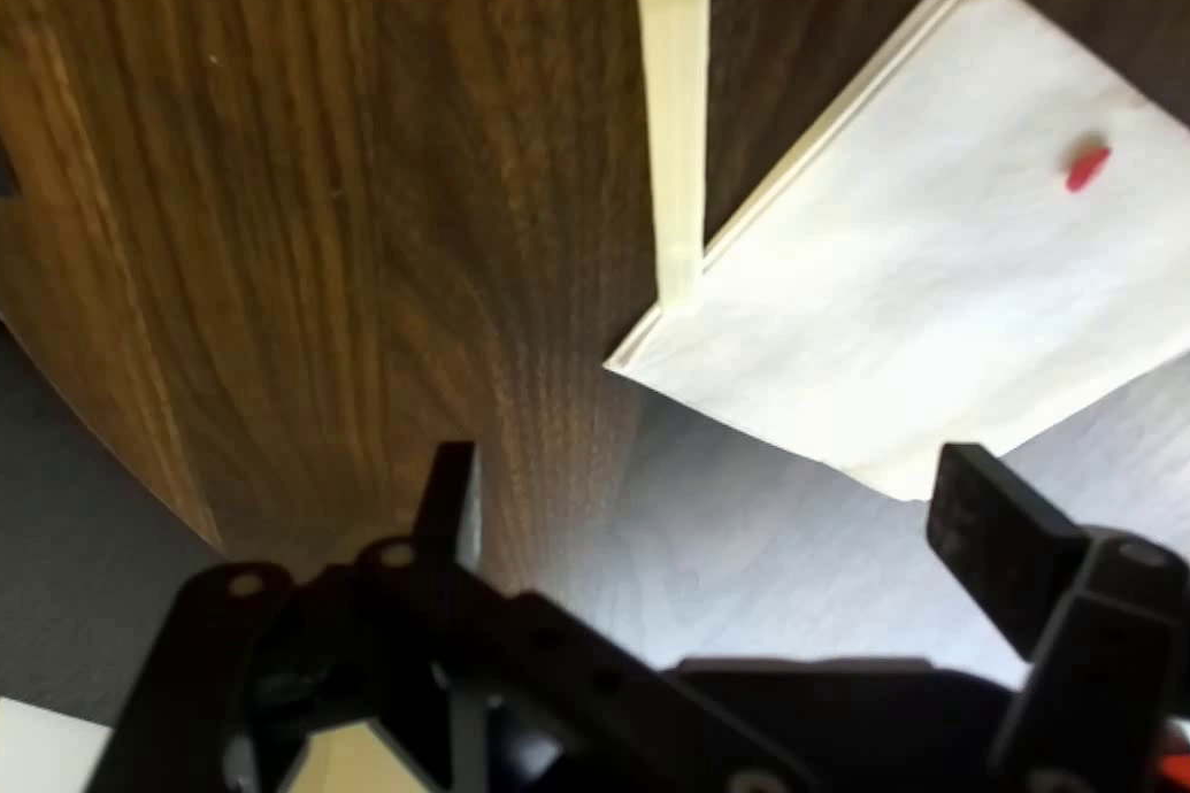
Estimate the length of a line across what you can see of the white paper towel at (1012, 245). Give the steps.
Real size: about 12.4 cm
Edge pixels: (823, 461), (1144, 97)
Size in the image = sqrt((1144 - 823)^2 + (461 - 97)^2) = 485 px
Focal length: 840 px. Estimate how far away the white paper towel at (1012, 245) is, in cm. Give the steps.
Distance = focal length * real size / size in the image = 840 * 12.4 / 485 = 21.5 cm
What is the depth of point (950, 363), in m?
0.23
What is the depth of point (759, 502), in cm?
27.7
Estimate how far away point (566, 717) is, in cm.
8.0
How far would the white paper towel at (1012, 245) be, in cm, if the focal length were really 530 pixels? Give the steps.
Distance = focal length * real size / size in the image = 530 * 12.4 / 485 = 13.6 cm
